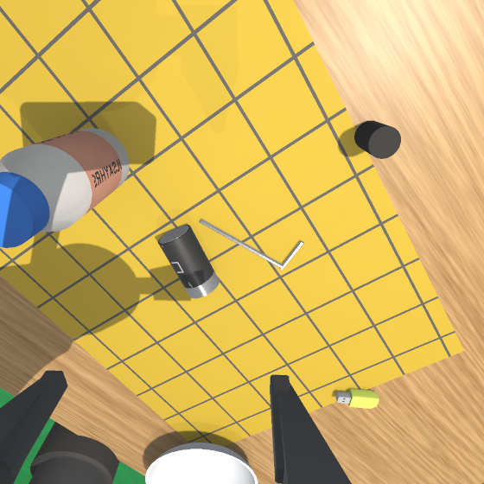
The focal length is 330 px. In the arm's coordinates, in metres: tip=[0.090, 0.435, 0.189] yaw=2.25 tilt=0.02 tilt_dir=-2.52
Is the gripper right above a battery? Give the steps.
Battery: at (189, 261)
Where the gripper would land: (208, 230)
Offset right in the image ≈ -0.011 m
Offset up in the image ≈ -0.013 m
Image right, in the arm's axes = (cos(yaw), sin(yaw)) = (cos(2.25), sin(2.25)) = (-0.628, 0.778)
Image up, in the arm's axes = (-sin(yaw), cos(yaw)) = (-0.778, -0.628)
Move = offset right · image right + offset up · image up = -0.011 · (-0.628, 0.778) + (-0.013) · (-0.778, -0.628) = (0.017, 0.000) m
Target = tip + move = (0.090, 0.435) + (0.017, 0.000) = (0.107, 0.435) m
Length of the move = √(0.017² + 0.000²) = 0.017 m
Lined up (within 0.02 m)? 0.017 < 0.02, so yes
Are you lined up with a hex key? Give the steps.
Hex key: at (252, 249)
Where the gripper would land: (208, 230)
Offset right in the image ≈ 0.034 m
Offset up in the image ≈ -0.014 m
Image right, in the arm's axes = (cos(yaw), sin(yaw)) = (cos(2.25), sin(2.25)) = (-0.628, 0.778)
Image up, in the arm's axes = (-sin(yaw), cos(yaw)) = (-0.778, -0.628)
Move = offset right · image right + offset up · image up = 0.034 · (-0.628, 0.778) + (-0.014) · (-0.778, -0.628) = (-0.010, 0.035) m
Target = tip + move = (0.090, 0.435) + (-0.010, 0.035) = (0.080, 0.470) m
Length of the move = √((-0.010)² + 0.035²) = 0.036 m
Lined up (within 0.02 m)? 0.036 ≥ 0.02, so no
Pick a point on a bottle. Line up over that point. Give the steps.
Bottle: at (57, 182)
Where the gripper would land: (208, 230)
Offset right in the image ≈ -0.058 m
Offset up in the image ≈ 0.060 m
Image right, in the arm's axes = (cos(yaw), sin(yaw)) = (cos(2.25), sin(2.25)) = (-0.628, 0.778)
Image up, in the arm's axes = (-sin(yaw), cos(yaw)) = (-0.778, -0.628)
Move = offset right · image right + offset up · image up = -0.058 · (-0.628, 0.778) + 0.060 · (-0.778, -0.628) = (-0.010, -0.083) m
Target = tip + move = (0.090, 0.435) + (-0.010, -0.083) = (0.080, 0.352) m
Length of the move = √((-0.010)² + (-0.083)²) = 0.084 m
Lined up already (within 0.02 m)? 0.084 ≥ 0.02, so no
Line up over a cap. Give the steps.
Cap: at (378, 139)
Where the gripper would land: (208, 230)
Offset right in the image ≈ 0.104 m
Offset up in the image ≈ 0.072 m
Image right, in the arm's axes = (cos(yaw), sin(yaw)) = (cos(2.25), sin(2.25)) = (-0.628, 0.778)
Image up, in the arm's axes = (-sin(yaw), cos(yaw)) = (-0.778, -0.628)
Move = offset right · image right + offset up · image up = 0.104 · (-0.628, 0.778) + 0.072 · (-0.778, -0.628) = (-0.121, 0.036) m
Target = tip + move = (0.090, 0.435) + (-0.121, 0.036) = (-0.031, 0.471) m
Length of the move = √((-0.121)² + 0.036²) = 0.126 m
Lined up already (within 0.02 m)? 0.126 ≥ 0.02, so no
